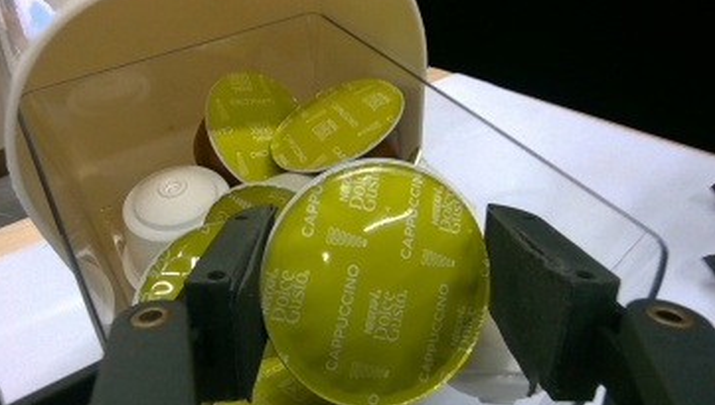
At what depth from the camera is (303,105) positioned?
0.179m

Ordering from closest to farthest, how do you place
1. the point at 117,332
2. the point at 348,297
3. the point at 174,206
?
the point at 117,332 < the point at 348,297 < the point at 174,206

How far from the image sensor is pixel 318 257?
0.086 m

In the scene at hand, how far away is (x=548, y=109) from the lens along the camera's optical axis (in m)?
0.480

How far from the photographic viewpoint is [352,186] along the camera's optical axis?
89 mm

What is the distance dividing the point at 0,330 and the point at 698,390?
1.243 ft

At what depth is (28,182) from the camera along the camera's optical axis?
97 millimetres

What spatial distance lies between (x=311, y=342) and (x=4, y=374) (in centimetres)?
28.4

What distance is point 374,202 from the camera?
89 mm

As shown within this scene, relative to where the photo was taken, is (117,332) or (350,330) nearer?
(117,332)

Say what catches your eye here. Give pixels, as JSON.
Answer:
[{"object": "clear bin", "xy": [557, 214]}]

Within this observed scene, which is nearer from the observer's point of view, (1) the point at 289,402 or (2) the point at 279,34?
(1) the point at 289,402

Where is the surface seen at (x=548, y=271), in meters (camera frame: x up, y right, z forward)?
(-0.012, 0.033, 0.075)

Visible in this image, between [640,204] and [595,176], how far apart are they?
1.75 inches

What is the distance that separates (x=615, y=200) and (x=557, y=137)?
10.5 centimetres

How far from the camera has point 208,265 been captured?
7.5cm

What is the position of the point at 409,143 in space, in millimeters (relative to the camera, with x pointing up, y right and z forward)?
(22, 20, 163)

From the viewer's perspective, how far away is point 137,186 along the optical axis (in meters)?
0.152
